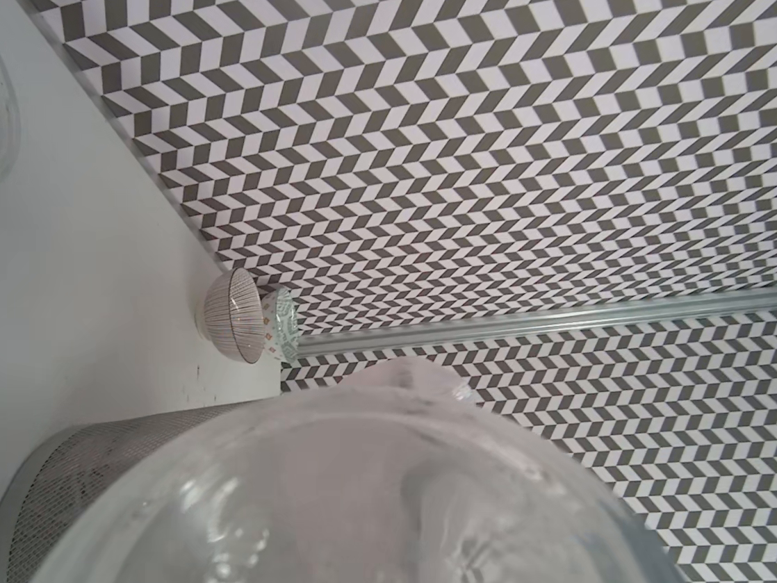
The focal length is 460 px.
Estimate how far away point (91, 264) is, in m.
0.42
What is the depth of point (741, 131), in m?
0.48
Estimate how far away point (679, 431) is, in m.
0.77
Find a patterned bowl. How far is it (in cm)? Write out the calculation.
Pixel: (228, 319)
Endpoints: (198, 322), (262, 313)
Span in the image = sqrt((262 - 198)^2 + (322 - 313)^2) = 65 px
Actual span ≈ 8.3 cm
Depth = focal length * actual span / span in the image = 460 * 8.3 / 65 = 58.7 cm
